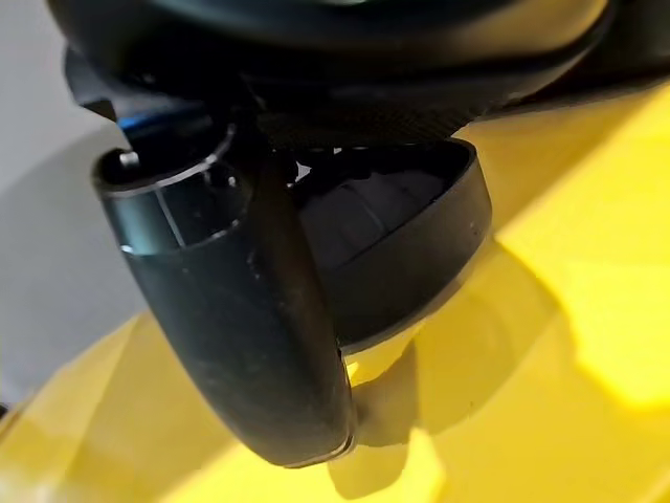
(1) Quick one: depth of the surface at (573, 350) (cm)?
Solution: Roughly 9.9 cm
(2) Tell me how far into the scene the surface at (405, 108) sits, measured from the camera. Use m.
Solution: Roughly 0.061 m
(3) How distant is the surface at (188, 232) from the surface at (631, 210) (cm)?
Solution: Roughly 15.4 cm
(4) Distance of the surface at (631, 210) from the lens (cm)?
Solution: Roughly 12.0 cm
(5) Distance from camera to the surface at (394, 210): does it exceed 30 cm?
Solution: No
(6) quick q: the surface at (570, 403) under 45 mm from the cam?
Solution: No
